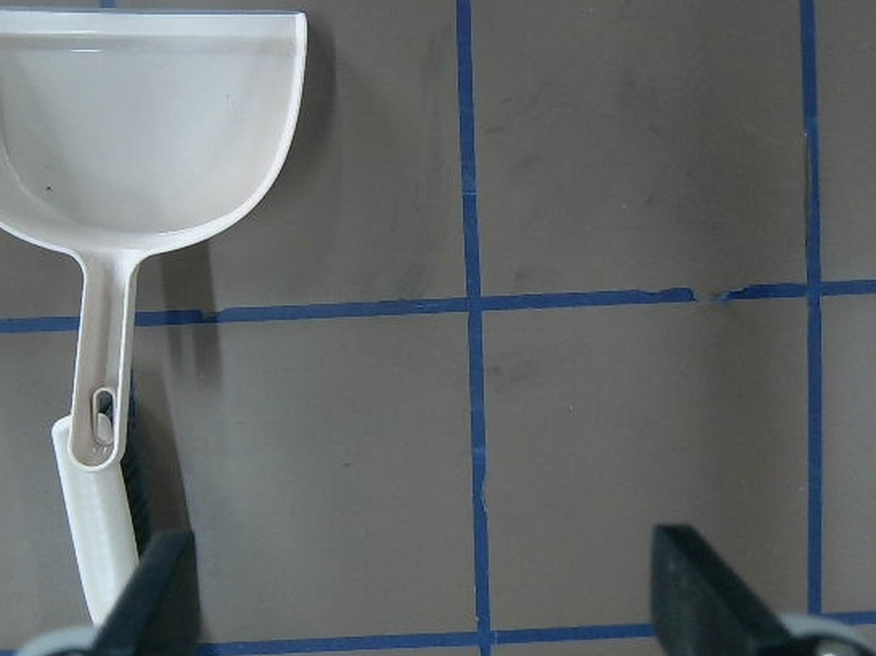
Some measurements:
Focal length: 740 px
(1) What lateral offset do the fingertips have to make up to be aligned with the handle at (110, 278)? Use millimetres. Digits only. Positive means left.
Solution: +168
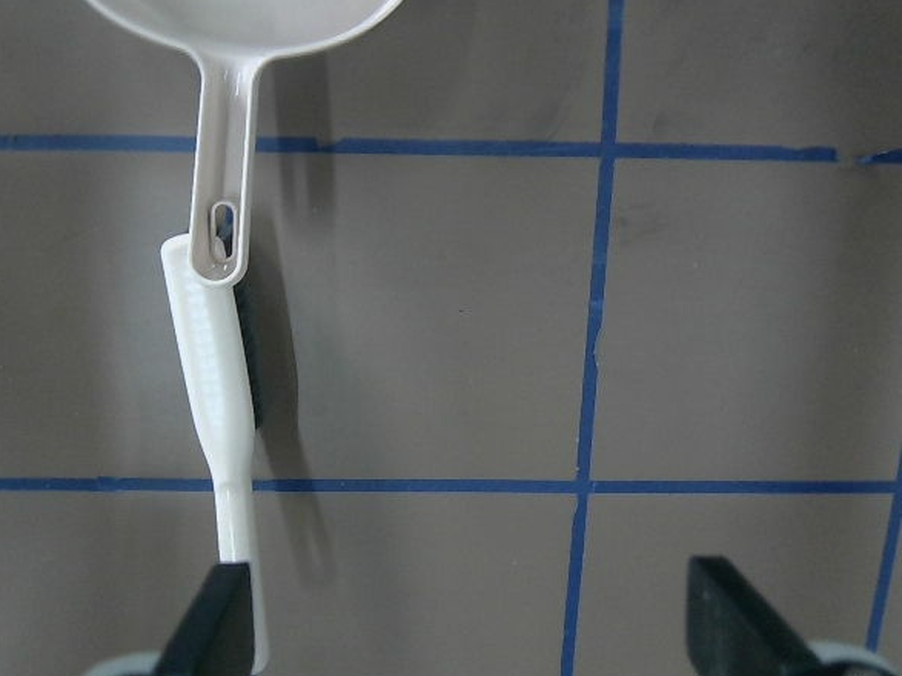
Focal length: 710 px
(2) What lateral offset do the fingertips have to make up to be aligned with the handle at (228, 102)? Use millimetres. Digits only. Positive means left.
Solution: +114
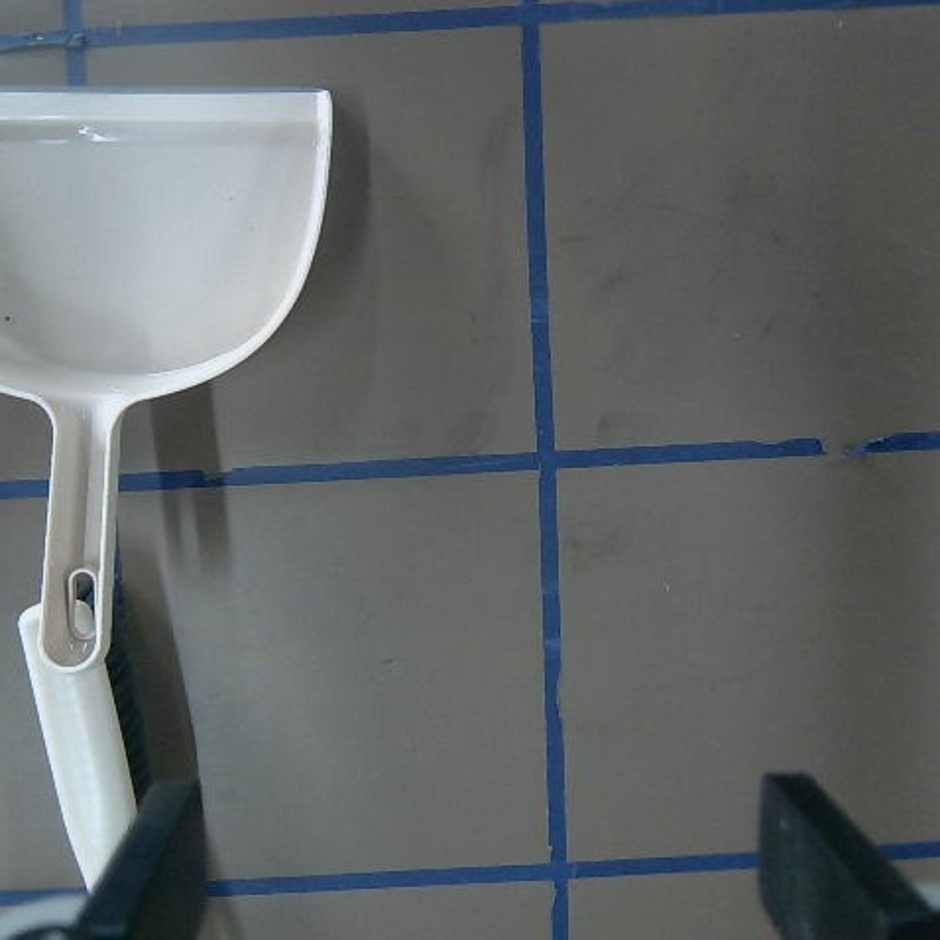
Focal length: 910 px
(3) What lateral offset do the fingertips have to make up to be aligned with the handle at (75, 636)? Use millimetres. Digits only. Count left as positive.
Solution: +170
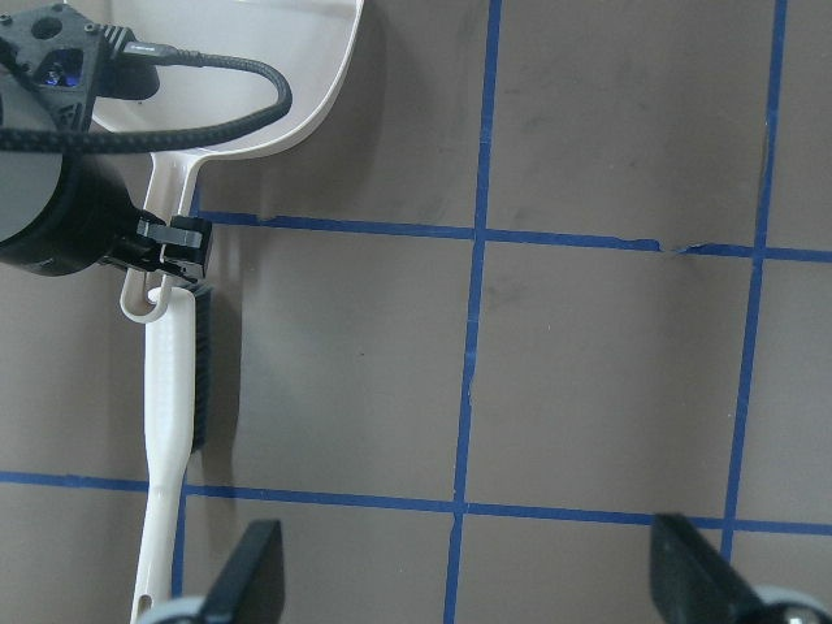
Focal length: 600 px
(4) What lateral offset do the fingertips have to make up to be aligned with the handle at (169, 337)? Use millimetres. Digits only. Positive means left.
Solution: +206
